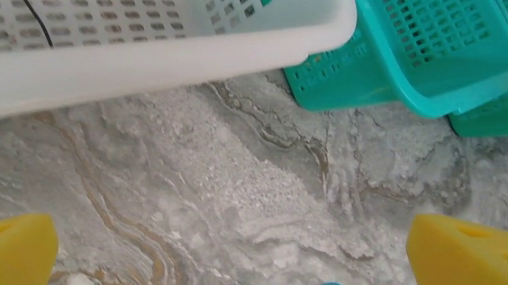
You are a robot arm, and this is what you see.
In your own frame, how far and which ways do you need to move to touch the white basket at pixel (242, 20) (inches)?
right: 0.3 inches; up: 0.7 inches; forward: 6.6 inches
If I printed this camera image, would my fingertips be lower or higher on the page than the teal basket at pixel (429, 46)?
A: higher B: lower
B
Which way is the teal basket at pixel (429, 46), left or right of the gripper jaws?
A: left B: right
B
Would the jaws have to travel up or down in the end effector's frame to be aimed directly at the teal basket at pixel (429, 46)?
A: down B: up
A
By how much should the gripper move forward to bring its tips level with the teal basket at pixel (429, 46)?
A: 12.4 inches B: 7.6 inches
A
